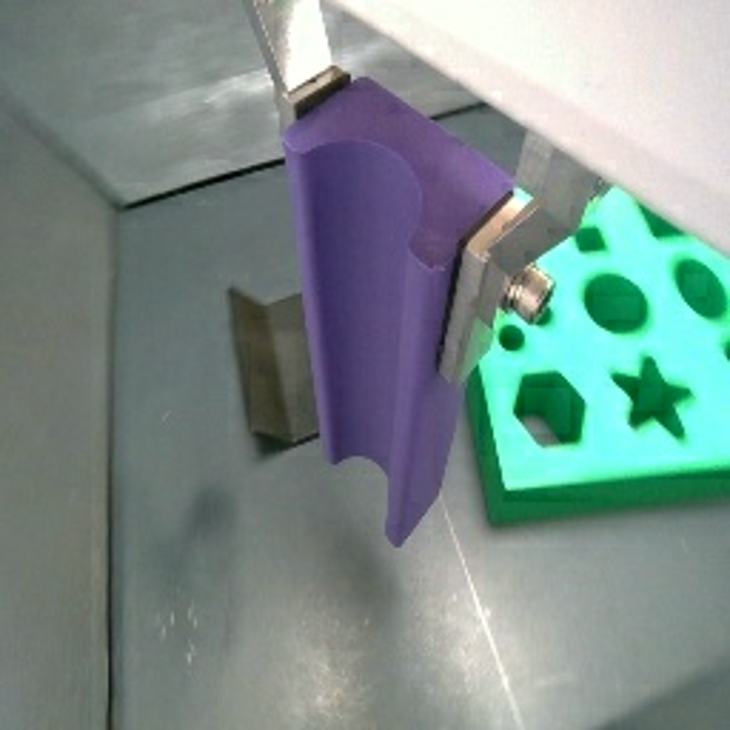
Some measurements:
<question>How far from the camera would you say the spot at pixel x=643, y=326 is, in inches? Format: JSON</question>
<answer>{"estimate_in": 14}</answer>
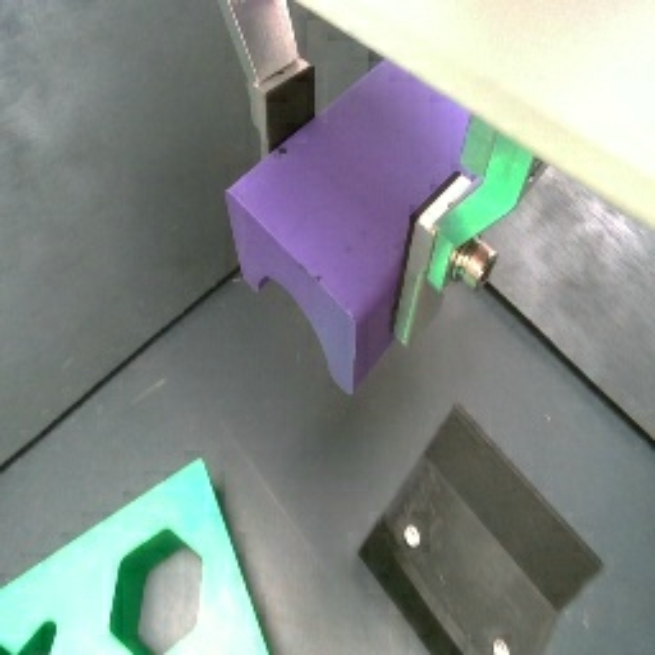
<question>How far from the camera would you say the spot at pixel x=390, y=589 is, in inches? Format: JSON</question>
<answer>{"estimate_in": 10}</answer>
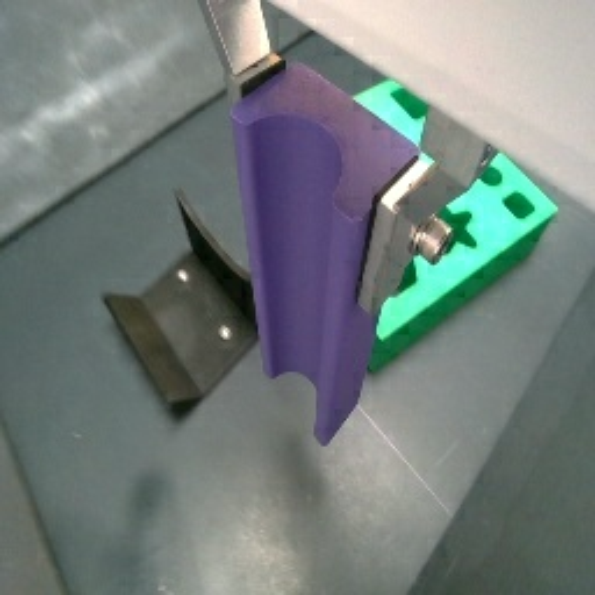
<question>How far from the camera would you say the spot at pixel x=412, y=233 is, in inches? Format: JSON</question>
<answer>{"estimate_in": 4}</answer>
